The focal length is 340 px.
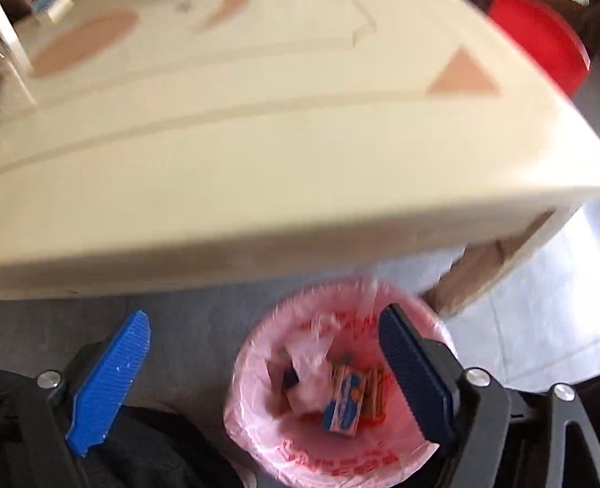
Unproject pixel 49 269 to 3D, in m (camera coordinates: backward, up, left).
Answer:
(-0.204, -0.023, 0.188)

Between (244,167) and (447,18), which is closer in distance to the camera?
(244,167)

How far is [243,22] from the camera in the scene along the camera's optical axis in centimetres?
34.6

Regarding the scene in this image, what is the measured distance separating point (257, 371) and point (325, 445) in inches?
7.27

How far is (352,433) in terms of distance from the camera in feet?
1.57

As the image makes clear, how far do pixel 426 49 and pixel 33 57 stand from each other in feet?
1.99

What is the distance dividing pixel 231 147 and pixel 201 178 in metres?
0.04

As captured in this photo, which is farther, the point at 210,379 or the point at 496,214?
the point at 210,379

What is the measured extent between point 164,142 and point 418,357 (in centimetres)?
24.4

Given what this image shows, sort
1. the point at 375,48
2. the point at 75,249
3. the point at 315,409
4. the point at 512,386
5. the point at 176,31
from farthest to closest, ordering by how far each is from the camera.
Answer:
the point at 512,386 → the point at 315,409 → the point at 176,31 → the point at 375,48 → the point at 75,249

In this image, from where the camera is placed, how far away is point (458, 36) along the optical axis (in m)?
0.33

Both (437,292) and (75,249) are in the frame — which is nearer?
(75,249)

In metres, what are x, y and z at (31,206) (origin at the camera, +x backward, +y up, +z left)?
(-0.224, 0.029, 0.232)

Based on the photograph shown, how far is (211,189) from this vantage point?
226 mm

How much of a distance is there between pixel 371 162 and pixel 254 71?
0.15 meters

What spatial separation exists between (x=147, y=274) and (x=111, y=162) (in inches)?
4.11

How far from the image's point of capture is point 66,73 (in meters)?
0.32

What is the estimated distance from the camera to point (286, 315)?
39.0cm

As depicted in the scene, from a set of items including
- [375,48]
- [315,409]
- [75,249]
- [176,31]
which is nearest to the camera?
[75,249]

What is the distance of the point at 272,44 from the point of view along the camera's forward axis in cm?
31.5

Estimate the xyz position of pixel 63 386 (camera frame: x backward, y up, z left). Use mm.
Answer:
(-66, -38, 59)

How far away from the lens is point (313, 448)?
425 mm

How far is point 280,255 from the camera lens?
0.736 feet
